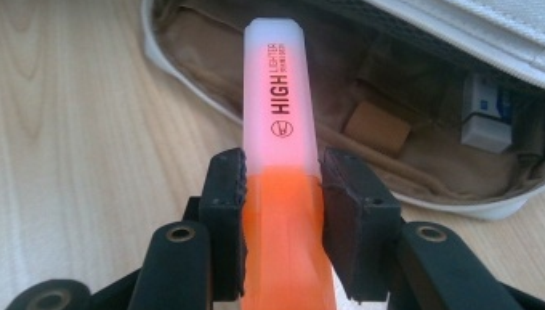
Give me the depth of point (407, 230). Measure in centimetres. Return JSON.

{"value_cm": 7.0}

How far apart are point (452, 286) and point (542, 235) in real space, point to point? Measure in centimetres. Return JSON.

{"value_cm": 13.9}

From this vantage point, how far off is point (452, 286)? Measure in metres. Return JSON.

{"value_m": 0.055}

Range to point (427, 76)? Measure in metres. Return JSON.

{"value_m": 0.185}

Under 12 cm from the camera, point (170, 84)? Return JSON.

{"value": false}

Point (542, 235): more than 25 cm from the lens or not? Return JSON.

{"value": false}

